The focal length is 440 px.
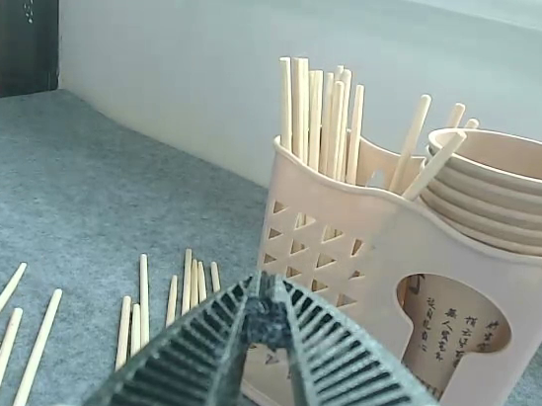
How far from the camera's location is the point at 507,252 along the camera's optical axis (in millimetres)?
165

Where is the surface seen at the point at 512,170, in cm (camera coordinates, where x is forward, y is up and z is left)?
(21.4, 1.6, -11.9)

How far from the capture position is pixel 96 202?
17.56 inches

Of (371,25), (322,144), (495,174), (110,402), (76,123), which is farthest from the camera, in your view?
(76,123)

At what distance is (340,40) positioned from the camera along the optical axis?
46.4cm

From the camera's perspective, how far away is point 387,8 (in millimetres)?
429

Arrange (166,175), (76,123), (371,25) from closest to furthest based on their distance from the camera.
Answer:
1. (371,25)
2. (166,175)
3. (76,123)

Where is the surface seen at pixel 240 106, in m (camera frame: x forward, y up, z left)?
(0.550, 0.119, 0.038)

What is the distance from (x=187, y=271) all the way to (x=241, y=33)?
29.9 centimetres

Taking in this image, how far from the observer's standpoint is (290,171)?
210 mm

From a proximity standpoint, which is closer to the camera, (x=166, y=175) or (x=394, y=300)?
(x=394, y=300)

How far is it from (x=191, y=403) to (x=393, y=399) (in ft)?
0.121

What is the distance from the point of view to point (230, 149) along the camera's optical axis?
57.5 cm

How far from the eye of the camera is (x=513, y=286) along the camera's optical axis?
0.554 feet

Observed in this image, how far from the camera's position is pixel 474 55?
0.401 meters

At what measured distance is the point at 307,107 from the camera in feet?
0.754

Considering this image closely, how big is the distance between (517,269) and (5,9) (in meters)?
0.701

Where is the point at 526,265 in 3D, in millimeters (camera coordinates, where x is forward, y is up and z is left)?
(164, -24, -97)

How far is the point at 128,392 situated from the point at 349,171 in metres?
0.193

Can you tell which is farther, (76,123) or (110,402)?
(76,123)

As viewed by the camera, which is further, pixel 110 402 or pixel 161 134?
pixel 161 134

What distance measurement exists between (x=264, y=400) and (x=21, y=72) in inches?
24.32

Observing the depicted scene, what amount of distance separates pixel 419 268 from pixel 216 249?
24.9 cm
